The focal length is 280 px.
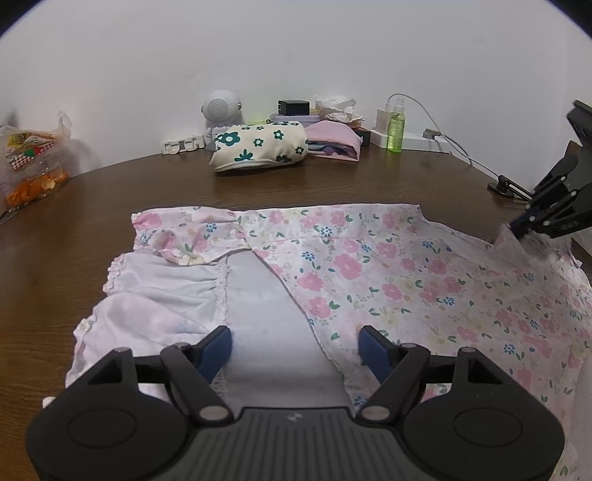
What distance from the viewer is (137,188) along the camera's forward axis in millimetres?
383

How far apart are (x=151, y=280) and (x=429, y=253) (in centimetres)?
23.4

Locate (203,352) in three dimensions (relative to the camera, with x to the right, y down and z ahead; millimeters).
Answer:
(-39, 35, 108)

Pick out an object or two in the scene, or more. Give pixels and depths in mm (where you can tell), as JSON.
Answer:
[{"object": "white speaker", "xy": [219, 107], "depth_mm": 479}, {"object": "pink floral dress", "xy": [370, 266], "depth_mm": 213}, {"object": "green bottle", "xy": [396, 131], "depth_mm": 510}, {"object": "brown table", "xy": [296, 184], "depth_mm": 360}, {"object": "snack bag", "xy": [29, 166]}, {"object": "folded cream floral garment", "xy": [258, 147], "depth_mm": 368}]

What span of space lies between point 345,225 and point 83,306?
0.805 feet

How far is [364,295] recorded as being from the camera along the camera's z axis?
19.0 cm

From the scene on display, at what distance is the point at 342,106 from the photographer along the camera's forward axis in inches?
20.44

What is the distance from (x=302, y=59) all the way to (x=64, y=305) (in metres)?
0.631

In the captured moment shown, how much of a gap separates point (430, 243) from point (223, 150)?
29.6 centimetres

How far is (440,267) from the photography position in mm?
216

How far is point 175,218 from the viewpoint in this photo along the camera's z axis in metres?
0.219

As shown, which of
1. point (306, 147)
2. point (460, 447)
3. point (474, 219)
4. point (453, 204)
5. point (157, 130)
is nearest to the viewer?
point (460, 447)

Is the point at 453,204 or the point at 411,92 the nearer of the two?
the point at 453,204

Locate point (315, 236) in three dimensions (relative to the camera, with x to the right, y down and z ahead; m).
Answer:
(0.016, -0.027, 0.235)

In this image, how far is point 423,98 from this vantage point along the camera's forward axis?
567mm

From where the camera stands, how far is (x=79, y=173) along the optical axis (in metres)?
0.536

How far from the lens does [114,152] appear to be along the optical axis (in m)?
0.535

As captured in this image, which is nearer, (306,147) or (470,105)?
(306,147)
